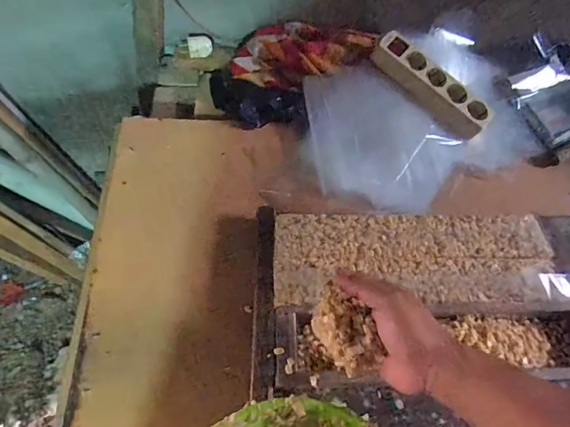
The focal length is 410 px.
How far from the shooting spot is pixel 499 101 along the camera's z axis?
0.736m

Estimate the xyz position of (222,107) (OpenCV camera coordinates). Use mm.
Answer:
(-109, -187, 722)

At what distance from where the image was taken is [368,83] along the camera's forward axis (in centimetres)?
69.4

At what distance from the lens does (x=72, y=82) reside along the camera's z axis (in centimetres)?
93.4

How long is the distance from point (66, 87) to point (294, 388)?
0.855 m

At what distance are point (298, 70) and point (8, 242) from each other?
104.6 centimetres

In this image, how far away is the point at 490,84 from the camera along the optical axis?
765 millimetres

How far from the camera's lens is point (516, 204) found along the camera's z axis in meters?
0.694

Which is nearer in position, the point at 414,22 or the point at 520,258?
the point at 520,258

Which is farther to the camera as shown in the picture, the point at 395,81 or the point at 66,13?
the point at 66,13

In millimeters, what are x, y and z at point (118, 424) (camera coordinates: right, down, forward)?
(-186, 236, 459)

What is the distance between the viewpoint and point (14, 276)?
1.501m

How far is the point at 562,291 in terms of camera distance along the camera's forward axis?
522 mm

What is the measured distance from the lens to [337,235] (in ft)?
1.789

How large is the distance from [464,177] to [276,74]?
0.367m

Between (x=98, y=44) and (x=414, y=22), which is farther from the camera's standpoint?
(x=98, y=44)

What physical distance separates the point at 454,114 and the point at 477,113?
0.174ft

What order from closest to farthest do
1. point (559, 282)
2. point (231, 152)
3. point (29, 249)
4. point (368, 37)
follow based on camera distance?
point (559, 282), point (231, 152), point (368, 37), point (29, 249)

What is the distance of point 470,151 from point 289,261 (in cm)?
38.6

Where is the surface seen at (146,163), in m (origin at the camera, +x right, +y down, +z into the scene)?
(-0.216, -0.077, 0.639)

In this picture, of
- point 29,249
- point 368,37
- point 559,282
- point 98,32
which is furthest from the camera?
point 29,249

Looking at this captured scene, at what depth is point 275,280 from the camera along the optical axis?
0.511m

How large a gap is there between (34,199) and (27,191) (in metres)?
0.029
